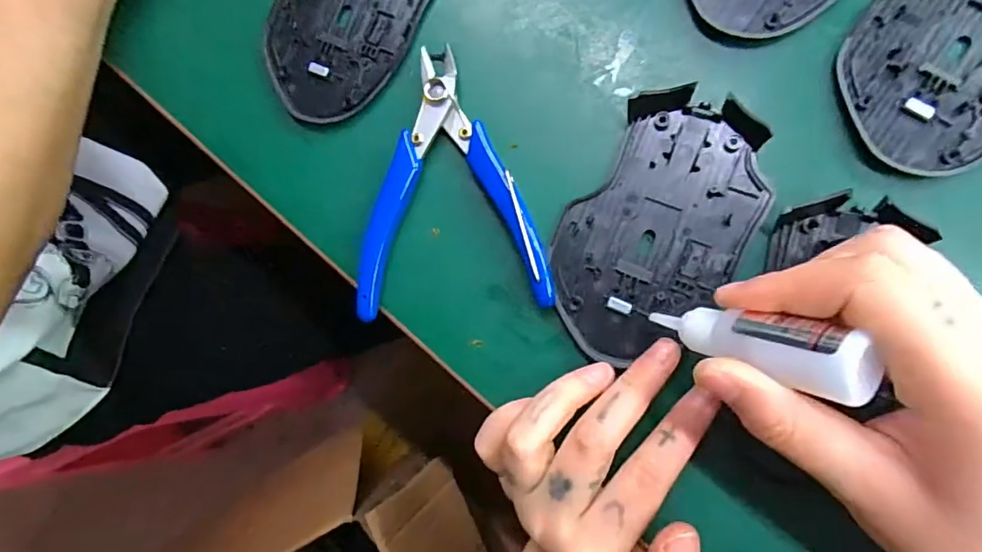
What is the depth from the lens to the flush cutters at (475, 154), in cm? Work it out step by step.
Edge pixels: (424, 47), (552, 306)
Physical span across the line of sight ≈ 13.3 cm
Apparent span = √((552 - 424)² + (306 - 47)²) = 289 px
Focal length ≈ 520 px
Depth = focal length · physical span / apparent span = 520 · 13.3 / 289 = 23.9 cm
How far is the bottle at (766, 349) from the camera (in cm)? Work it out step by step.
Edge pixels: (653, 313), (881, 385)
Physical span across the line of sight ≈ 7.9 cm
Apparent span = √((881 - 653)² + (385 - 313)²) = 239 px
Depth = focal length · physical span / apparent span = 520 · 7.9 / 239 = 17.2 cm
